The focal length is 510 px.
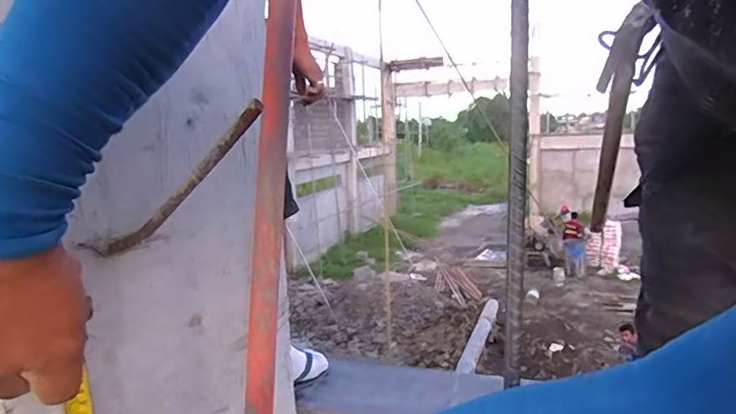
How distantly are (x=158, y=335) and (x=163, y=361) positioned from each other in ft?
0.09

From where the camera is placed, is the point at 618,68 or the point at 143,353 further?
the point at 618,68

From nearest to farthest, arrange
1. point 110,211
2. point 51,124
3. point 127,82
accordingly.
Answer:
point 51,124 → point 127,82 → point 110,211

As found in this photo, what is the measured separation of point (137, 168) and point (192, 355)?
202 mm

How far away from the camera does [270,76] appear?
45.4cm

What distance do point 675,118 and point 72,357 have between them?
1.729ft

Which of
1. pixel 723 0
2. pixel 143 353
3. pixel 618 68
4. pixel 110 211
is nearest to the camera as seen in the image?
pixel 723 0

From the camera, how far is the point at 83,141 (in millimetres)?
264

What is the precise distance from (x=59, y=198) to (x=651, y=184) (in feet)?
1.63

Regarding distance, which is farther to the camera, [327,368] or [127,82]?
[327,368]

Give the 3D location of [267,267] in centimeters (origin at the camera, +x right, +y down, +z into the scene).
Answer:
(-8.8, 5.3, 44.6)

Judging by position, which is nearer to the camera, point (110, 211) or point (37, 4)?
point (37, 4)

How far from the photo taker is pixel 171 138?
0.49 metres

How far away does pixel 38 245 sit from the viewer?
0.25 meters

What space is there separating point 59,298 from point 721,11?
34.0 cm

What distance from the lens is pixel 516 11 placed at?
257 mm

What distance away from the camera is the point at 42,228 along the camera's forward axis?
0.25m

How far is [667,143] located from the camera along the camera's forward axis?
0.49 m

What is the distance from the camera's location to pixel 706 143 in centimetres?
46.5

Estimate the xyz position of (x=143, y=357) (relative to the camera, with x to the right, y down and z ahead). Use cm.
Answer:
(-20.2, 13.5, 45.6)

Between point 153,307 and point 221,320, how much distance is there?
11.2cm

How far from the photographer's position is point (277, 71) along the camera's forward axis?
45.5 centimetres

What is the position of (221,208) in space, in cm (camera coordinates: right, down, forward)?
(-16.1, 0.1, 55.9)
